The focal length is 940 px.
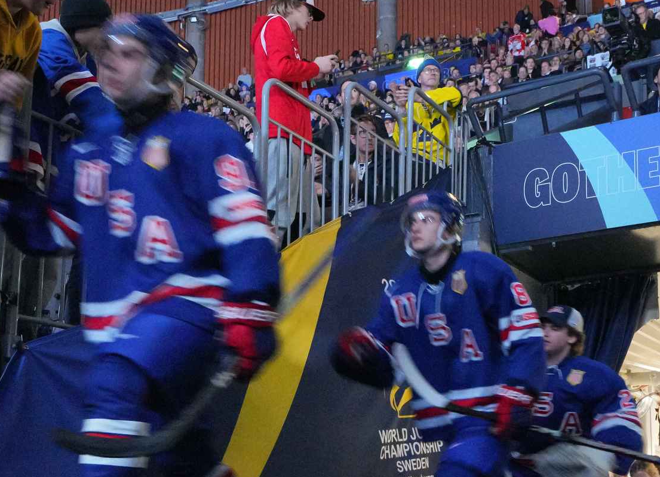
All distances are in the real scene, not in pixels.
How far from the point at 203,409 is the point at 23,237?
35.3 inches

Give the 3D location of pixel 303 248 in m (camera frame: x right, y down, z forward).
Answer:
(-0.12, 0.05, 4.32)

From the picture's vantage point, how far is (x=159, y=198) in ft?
8.11

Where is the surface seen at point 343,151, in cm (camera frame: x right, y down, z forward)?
(8, -49, 540)

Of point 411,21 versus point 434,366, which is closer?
point 434,366

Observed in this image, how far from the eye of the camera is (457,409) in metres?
2.78

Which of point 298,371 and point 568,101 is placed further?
point 568,101

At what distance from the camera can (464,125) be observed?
25.2ft

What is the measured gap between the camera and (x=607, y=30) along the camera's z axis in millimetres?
13910

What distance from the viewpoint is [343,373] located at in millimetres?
3486

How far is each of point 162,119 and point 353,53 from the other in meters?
17.9

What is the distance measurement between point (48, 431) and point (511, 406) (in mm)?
1530

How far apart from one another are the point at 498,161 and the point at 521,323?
4650mm

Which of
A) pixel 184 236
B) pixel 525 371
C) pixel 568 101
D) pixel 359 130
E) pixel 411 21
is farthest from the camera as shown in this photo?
pixel 411 21

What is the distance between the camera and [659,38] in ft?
40.9

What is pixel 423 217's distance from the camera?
350 centimetres

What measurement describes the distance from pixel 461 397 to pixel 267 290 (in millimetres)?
1294

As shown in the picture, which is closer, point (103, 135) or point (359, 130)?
point (103, 135)

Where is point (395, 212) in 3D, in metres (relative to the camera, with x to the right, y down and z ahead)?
(0.33, -0.13, 4.72)

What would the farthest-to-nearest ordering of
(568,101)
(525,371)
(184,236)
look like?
1. (568,101)
2. (525,371)
3. (184,236)

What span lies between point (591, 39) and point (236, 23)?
37.1 feet

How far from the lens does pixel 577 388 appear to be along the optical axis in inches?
168

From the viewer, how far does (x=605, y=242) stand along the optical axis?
7.63 m
